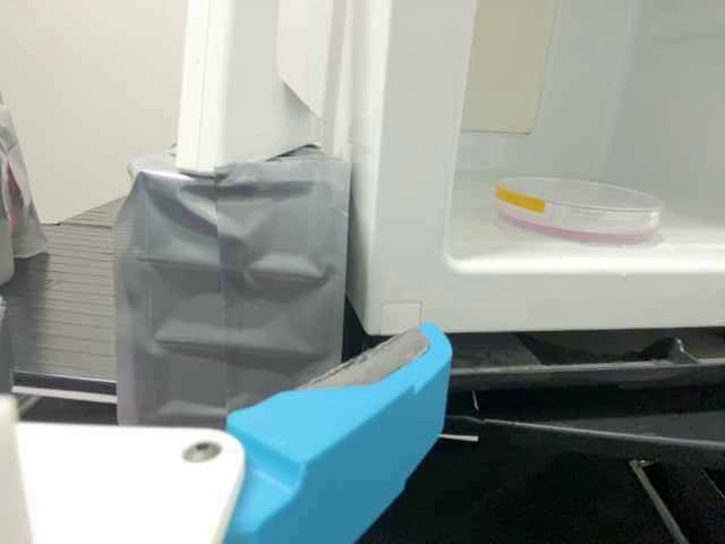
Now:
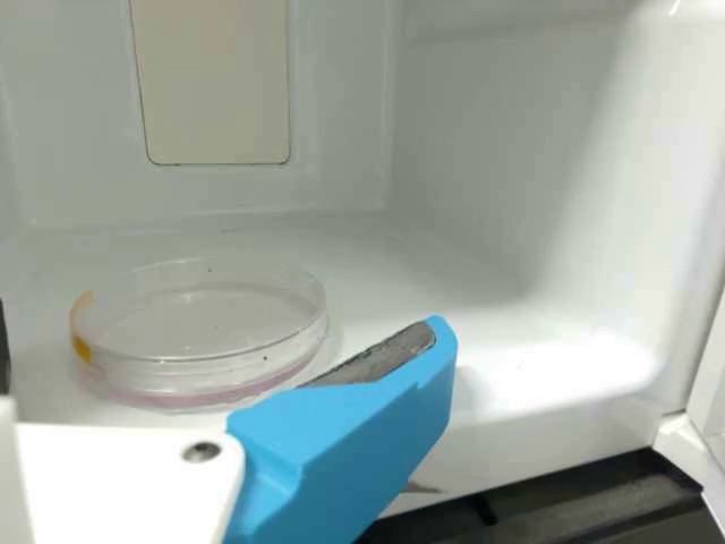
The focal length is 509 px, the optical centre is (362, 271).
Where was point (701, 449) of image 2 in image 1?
out of view
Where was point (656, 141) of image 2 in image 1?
out of view
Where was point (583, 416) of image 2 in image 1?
out of view
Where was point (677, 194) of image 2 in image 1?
out of view
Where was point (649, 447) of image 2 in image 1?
out of view
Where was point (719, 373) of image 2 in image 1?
out of view
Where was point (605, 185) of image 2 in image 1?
out of view
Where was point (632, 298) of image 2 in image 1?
out of view
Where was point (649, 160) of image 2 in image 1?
out of view
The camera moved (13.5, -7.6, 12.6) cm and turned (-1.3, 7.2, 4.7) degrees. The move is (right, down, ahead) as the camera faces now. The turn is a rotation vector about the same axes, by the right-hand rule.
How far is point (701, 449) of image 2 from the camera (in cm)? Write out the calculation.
Match in image 1: out of view, so can't triangulate
Estimated depth ≈ 19.2 cm
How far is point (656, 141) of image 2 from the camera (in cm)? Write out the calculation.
Match in image 1: out of view, so can't triangulate
Estimated depth ≈ 18.7 cm
